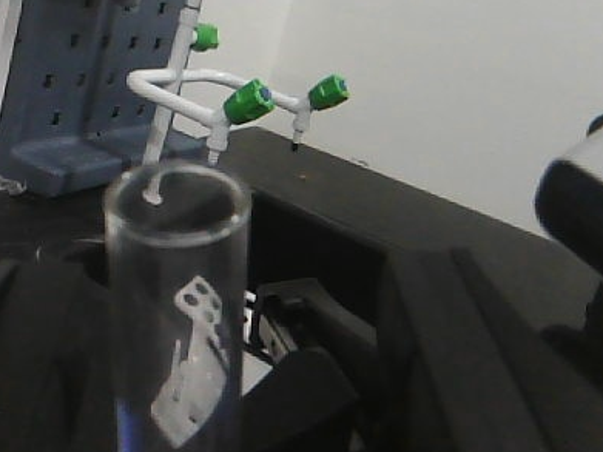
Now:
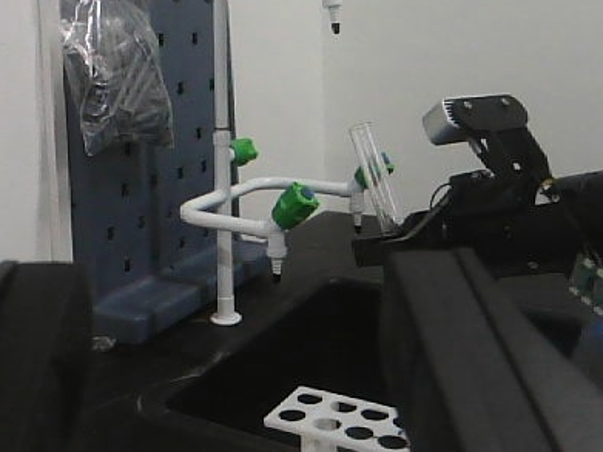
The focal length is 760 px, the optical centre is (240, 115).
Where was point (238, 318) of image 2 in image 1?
[159, 200]
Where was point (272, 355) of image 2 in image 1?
hidden
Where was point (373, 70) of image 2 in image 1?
[346, 1]
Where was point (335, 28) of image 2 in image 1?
out of view
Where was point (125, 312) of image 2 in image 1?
[43, 163]
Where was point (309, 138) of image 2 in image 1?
[263, 49]
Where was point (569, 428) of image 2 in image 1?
on the gripper
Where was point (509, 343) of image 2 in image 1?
on the gripper
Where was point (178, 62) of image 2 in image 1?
out of view
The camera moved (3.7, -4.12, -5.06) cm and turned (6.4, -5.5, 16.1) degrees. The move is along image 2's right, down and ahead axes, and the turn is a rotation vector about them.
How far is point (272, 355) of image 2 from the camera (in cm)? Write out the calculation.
Same point in image 1: hidden, so can't triangulate
Depth ≈ 111.3 cm
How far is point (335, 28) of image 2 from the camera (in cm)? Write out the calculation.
Same point in image 1: out of view, so can't triangulate
Depth ≈ 97.9 cm
